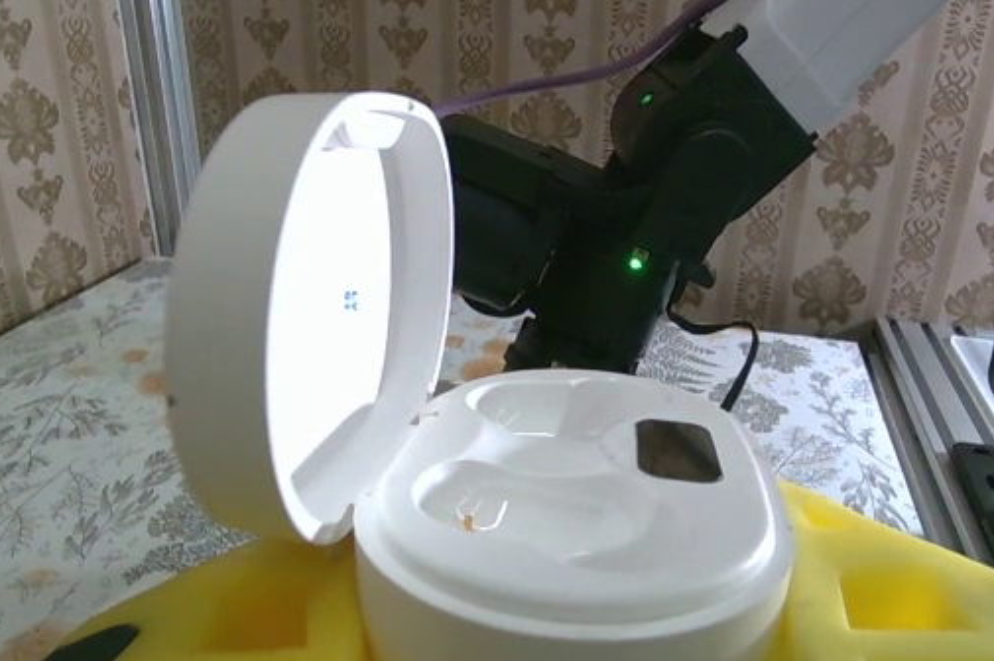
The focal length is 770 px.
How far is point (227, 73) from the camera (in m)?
0.772
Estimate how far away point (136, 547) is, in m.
0.417
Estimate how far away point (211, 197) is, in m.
0.058
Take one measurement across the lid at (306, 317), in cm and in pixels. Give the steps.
Physical size ≈ 3.8 cm
Endpoints: (275, 535), (338, 95)
Size in the image = √((338 − 275)² + (535 − 95)²) = 444 px
